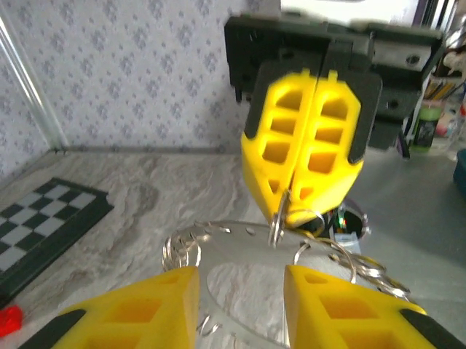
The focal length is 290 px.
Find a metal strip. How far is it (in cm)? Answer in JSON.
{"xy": [42, 112], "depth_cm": 85.3}
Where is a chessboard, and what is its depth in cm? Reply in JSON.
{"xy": [42, 225], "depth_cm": 54.2}
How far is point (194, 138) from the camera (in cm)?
85.8
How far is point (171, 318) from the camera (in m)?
0.061
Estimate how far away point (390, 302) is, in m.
0.066
